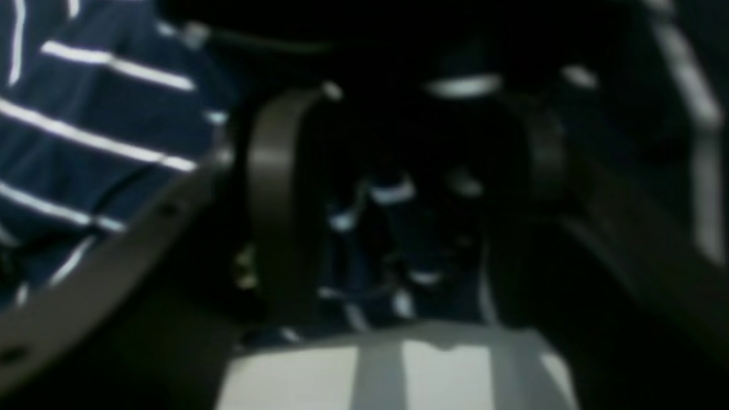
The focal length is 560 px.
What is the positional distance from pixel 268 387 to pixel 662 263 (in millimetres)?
174

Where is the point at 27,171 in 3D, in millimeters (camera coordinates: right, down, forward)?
(-112, -12, 193)

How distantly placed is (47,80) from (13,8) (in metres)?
0.052

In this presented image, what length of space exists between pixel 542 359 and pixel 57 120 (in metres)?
0.177

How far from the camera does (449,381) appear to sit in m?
0.188

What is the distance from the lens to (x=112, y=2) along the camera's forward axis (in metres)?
0.198

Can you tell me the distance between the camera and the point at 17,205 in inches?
7.63

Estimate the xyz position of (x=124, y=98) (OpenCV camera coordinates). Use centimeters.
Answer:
(-7.8, -3.5, 18.7)

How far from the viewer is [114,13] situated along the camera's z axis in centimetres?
19.5

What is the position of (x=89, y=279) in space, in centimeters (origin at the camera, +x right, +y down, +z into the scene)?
(-3.3, 0.9, 7.1)

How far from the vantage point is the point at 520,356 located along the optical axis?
17.9 cm

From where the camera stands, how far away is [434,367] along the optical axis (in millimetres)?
190

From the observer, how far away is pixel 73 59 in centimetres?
19.8

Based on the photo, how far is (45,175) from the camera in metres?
0.190

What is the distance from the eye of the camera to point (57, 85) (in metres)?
0.198
